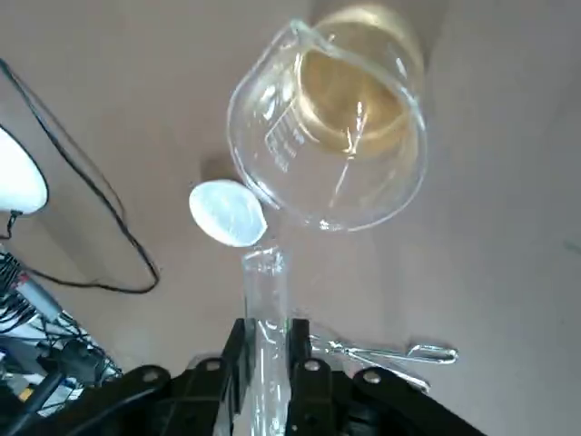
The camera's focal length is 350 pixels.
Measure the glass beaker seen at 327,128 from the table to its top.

Around 9.7 cm

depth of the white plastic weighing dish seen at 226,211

Around 29.0 cm

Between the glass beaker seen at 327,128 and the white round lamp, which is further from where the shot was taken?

The white round lamp

